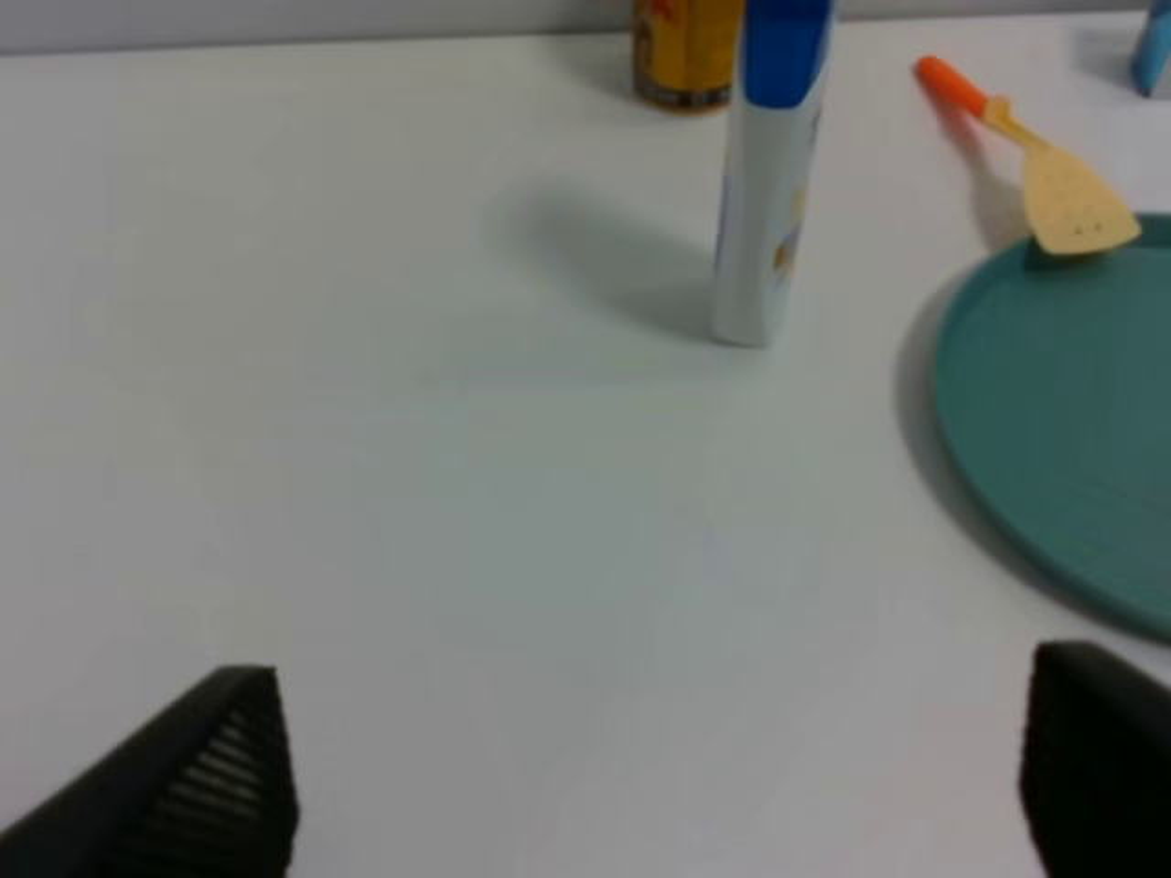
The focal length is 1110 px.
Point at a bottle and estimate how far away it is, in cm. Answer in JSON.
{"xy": [769, 169], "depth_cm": 39.8}
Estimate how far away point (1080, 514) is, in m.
0.407
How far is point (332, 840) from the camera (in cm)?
32.8
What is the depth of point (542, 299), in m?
0.486
